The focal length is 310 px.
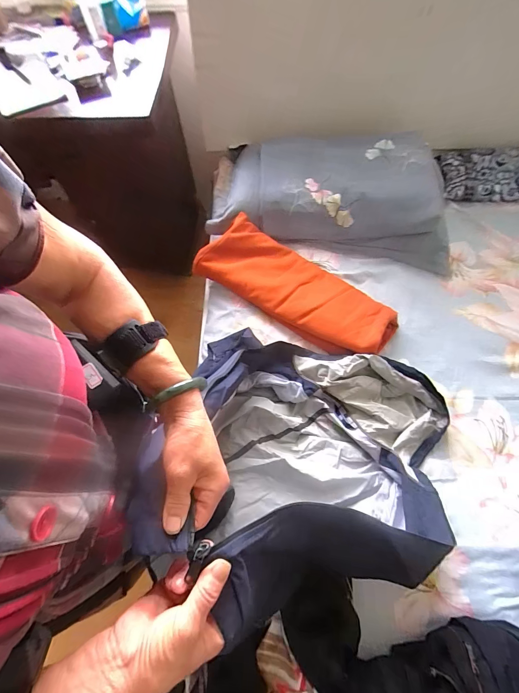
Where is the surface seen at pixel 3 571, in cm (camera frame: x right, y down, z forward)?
(-12.7, 11.1, 15.4)

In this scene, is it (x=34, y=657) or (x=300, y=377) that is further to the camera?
(x=300, y=377)

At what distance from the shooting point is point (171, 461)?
0.946ft

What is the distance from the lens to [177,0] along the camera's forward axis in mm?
849

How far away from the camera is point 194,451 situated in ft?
0.96

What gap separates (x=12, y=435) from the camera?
0.16 meters

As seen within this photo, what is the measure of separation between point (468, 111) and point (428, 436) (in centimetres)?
122.8

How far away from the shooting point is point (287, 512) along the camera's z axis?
35.4 cm

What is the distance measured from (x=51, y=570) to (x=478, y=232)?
1205 millimetres

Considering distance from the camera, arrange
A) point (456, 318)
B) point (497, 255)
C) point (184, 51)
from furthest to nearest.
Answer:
point (184, 51)
point (497, 255)
point (456, 318)

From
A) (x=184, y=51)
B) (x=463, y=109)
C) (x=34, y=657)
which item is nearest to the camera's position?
(x=34, y=657)

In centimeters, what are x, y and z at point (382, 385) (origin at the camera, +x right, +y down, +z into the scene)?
(28.5, 9.1, 72.1)

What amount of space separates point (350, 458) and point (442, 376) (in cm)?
32.8

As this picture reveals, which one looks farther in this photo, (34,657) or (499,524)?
(499,524)

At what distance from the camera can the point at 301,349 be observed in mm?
761

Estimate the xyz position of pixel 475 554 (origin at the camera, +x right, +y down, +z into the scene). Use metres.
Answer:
(0.409, 0.395, 0.589)

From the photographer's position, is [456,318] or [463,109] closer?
[456,318]

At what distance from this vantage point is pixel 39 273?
25.0cm

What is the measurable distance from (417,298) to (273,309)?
390 mm

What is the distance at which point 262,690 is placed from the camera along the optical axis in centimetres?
47.8

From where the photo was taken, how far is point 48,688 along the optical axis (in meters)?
0.23

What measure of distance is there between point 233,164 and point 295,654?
4.111 ft

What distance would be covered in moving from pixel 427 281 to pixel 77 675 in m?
0.97
